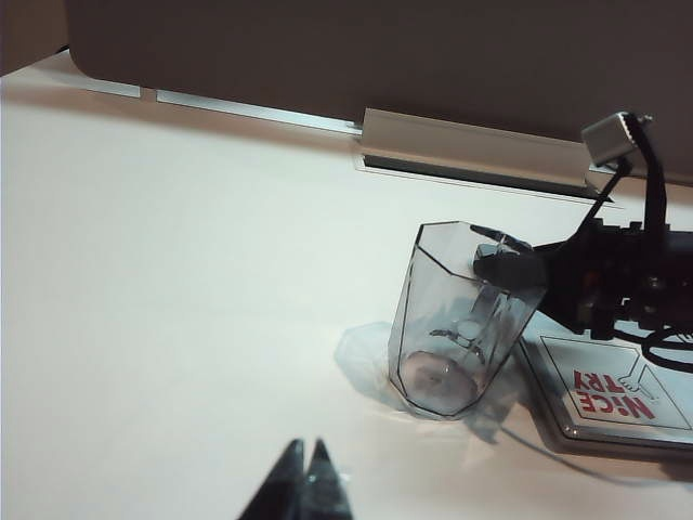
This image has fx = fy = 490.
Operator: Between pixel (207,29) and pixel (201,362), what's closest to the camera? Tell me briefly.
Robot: Pixel (201,362) is the nearer one.
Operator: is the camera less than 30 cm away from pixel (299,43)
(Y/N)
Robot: N
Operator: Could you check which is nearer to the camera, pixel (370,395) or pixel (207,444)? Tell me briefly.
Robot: Pixel (207,444) is closer to the camera.
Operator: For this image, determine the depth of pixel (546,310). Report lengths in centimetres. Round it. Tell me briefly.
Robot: Looks like 32 cm.
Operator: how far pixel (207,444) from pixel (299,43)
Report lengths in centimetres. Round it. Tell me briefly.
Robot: Estimated: 58 cm.
